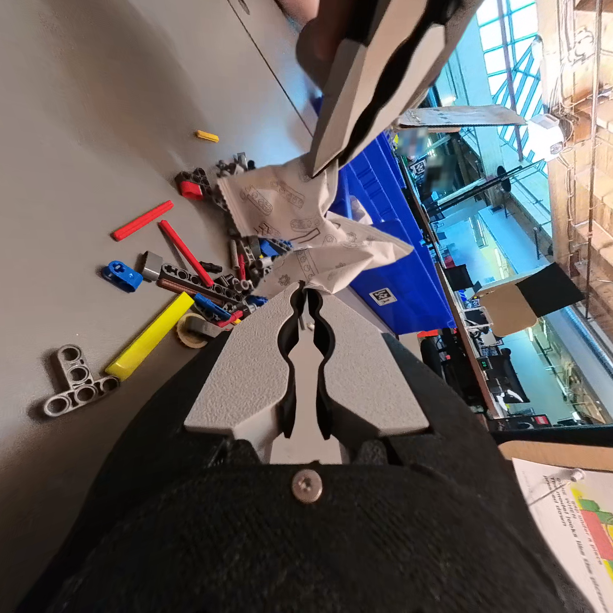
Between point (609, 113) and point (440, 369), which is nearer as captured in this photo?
point (440, 369)

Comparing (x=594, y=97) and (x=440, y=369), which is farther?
(x=594, y=97)

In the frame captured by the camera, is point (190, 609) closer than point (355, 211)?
Yes

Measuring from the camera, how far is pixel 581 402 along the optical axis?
4.76 metres

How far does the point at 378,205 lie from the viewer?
48.3 centimetres

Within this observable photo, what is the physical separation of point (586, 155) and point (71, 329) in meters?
6.54

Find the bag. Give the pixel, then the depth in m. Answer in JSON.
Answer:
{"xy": [299, 218], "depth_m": 0.167}

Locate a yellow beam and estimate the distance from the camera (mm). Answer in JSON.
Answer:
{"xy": [149, 335], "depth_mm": 121}

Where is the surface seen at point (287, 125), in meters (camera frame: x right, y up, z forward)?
(-0.029, 0.281, 0.399)

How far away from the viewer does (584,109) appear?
3761 millimetres

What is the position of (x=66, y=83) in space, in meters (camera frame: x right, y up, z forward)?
(-0.128, 0.119, 0.137)

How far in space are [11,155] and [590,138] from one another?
20.621 feet

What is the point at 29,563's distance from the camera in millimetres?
77

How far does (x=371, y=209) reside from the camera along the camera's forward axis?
1.601ft

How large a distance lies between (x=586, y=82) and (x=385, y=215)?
569.5 centimetres

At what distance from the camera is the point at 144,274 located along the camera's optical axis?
0.13 metres

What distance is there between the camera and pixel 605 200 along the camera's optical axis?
416.2cm

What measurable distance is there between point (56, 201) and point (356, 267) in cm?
14.3

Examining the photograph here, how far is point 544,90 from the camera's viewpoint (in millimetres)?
3848
